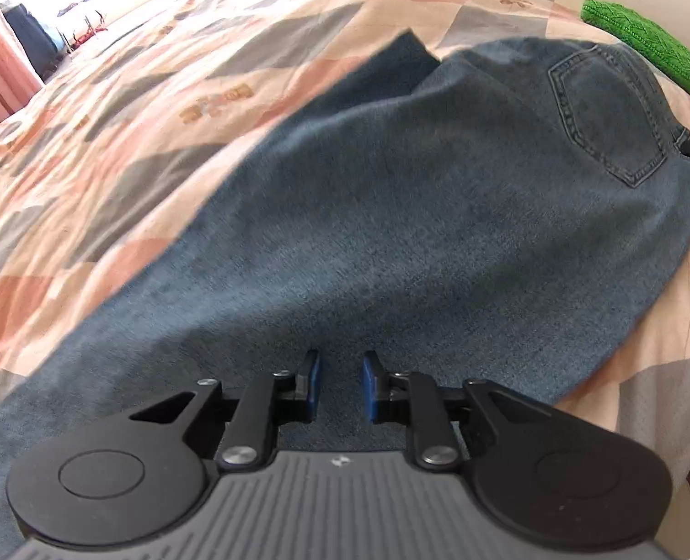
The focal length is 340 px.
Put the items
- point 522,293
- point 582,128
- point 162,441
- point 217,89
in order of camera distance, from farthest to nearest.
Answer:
point 217,89 → point 582,128 → point 522,293 → point 162,441

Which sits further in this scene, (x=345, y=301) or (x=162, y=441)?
(x=345, y=301)

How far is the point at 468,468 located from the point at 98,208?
14.80 inches

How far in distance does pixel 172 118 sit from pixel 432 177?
0.30 metres

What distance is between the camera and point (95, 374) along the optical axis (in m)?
0.17

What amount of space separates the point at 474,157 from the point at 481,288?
0.255ft

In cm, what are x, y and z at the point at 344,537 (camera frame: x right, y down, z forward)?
(0.0, 3.9, 4.2)

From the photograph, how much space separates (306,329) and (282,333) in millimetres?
12

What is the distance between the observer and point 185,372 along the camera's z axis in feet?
0.55

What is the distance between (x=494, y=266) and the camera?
0.522 feet

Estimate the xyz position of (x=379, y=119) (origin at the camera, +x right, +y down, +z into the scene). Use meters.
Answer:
(0.020, -0.094, 0.187)

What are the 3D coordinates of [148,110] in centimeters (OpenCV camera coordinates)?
(-24.9, -21.7, 35.2)

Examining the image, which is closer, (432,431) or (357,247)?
(432,431)

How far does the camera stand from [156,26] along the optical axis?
1.875ft

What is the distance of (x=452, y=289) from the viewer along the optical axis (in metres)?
0.16

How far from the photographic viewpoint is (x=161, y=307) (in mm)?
187

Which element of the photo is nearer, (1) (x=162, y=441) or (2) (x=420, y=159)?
(1) (x=162, y=441)

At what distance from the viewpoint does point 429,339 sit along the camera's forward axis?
0.16 m

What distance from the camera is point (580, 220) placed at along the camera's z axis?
16.3 cm

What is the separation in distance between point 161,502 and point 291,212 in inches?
6.44

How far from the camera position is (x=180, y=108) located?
0.33 meters

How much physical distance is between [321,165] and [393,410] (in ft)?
0.47

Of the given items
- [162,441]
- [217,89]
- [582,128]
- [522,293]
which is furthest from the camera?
[217,89]
